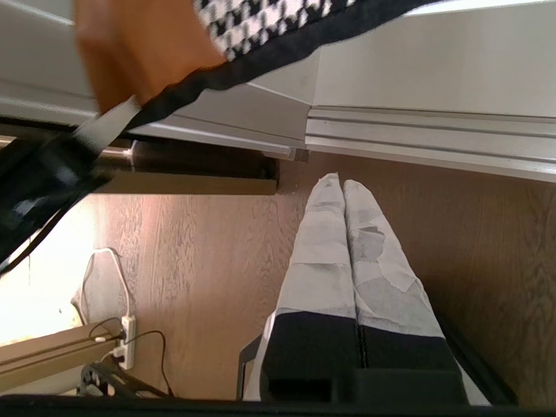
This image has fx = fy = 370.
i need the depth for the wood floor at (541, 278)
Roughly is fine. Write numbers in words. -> Sixty-six centimetres.
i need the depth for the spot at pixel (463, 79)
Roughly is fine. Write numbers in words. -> Sixty-six centimetres.
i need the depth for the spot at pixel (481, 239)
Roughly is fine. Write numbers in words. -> Seventy-two centimetres.
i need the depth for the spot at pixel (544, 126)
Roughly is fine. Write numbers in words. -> Fifty-nine centimetres.
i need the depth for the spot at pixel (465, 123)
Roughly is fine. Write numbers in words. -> Sixty-seven centimetres.
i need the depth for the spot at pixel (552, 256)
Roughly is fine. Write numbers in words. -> Sixty-five centimetres.
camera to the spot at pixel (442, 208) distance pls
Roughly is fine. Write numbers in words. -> Seventy-seven centimetres.
